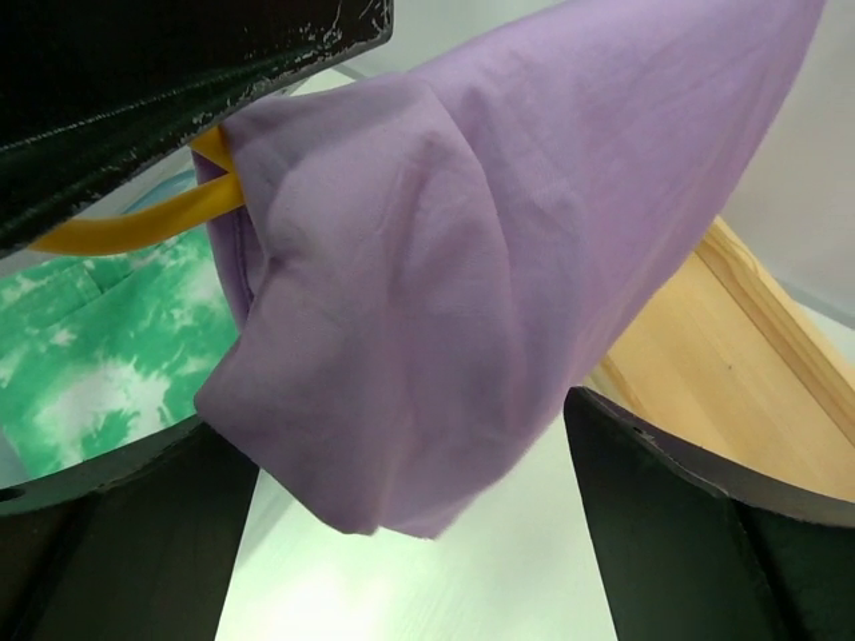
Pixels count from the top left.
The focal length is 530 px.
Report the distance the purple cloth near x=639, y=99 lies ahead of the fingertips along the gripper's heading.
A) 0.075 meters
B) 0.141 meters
A
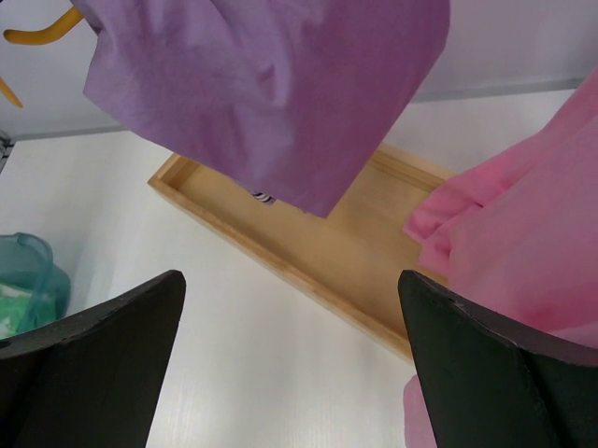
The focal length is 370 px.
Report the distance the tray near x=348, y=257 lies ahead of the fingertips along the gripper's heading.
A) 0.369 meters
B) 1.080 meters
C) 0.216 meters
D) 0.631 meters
C
